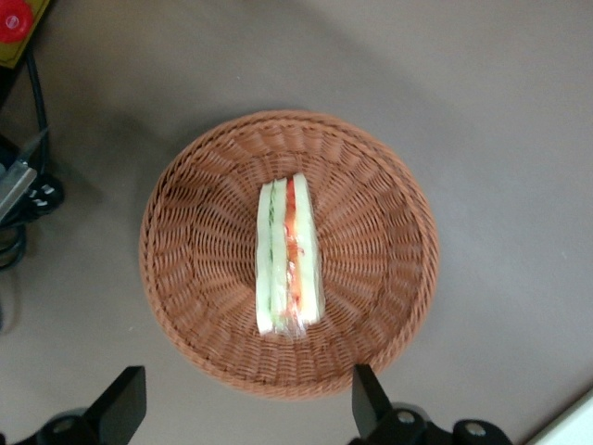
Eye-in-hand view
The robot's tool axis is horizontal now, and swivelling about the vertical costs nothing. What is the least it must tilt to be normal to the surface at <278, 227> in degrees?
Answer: 41
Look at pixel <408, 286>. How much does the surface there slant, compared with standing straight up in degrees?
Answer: 27
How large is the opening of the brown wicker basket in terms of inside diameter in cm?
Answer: 27.4
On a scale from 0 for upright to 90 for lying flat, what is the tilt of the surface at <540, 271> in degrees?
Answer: 90
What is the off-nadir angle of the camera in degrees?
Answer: 11
